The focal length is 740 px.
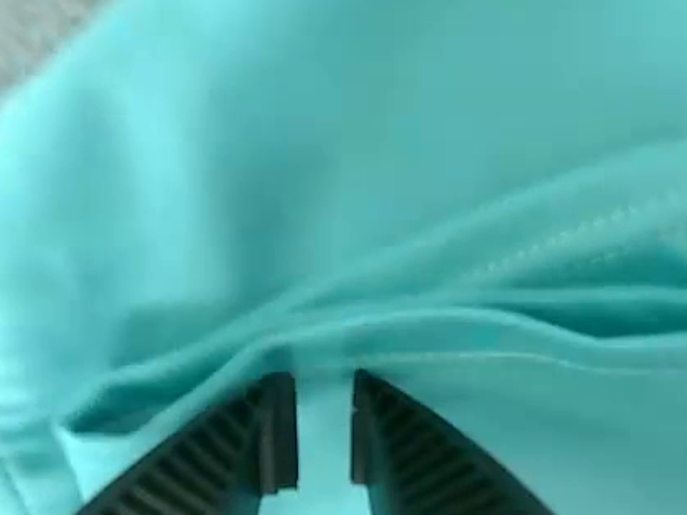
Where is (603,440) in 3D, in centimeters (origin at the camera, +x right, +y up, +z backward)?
(4.3, -3.0, -12.3)

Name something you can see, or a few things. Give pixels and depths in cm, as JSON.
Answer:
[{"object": "teal shirt", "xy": [473, 125], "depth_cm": 12.3}]

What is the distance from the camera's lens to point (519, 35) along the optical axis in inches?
4.86

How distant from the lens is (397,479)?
101mm

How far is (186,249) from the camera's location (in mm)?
121

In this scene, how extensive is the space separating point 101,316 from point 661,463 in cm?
9.5

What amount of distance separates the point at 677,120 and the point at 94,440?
10.7cm

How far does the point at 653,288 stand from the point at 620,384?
0.016m

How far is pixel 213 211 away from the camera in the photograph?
0.120m

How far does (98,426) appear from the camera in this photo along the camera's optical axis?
0.398 feet

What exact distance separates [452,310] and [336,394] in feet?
0.080

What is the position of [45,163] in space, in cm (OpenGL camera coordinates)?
(-4.5, 1.4, -11.3)

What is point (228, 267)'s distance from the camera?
4.85 inches

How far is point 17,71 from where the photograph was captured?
0.477ft

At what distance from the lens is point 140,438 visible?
0.119m
